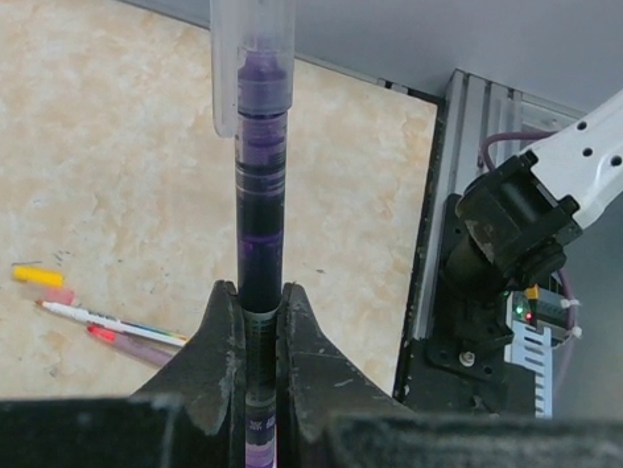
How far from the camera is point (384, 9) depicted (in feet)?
2.304

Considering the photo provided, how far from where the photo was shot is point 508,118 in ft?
2.364

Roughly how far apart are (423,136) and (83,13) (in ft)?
1.410

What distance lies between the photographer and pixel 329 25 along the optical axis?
73.7 centimetres

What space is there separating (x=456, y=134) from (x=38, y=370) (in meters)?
0.509

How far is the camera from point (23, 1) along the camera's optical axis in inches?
25.54

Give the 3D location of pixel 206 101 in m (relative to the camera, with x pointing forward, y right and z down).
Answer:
(0.625, -0.117, -0.148)

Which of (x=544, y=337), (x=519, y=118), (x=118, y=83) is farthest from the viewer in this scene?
(x=519, y=118)

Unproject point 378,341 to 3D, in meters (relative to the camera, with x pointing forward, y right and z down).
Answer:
(0.511, 0.058, 0.095)

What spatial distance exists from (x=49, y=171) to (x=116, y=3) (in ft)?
0.900

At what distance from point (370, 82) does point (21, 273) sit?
1.545 feet

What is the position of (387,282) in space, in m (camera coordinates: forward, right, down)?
(0.549, 0.070, 0.045)

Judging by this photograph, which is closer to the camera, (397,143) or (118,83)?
(118,83)

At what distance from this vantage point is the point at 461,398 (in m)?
0.496

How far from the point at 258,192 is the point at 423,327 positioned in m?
0.443

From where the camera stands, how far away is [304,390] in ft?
0.269

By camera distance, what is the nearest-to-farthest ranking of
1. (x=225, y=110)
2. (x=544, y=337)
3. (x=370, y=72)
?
(x=225, y=110) < (x=544, y=337) < (x=370, y=72)

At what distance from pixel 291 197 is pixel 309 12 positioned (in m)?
0.288

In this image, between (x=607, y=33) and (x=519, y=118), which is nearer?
(x=607, y=33)

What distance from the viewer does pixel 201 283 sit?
50.1 centimetres

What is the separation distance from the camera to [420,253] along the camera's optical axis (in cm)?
58.3

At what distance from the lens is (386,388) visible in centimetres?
48.9

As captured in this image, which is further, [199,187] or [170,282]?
[199,187]
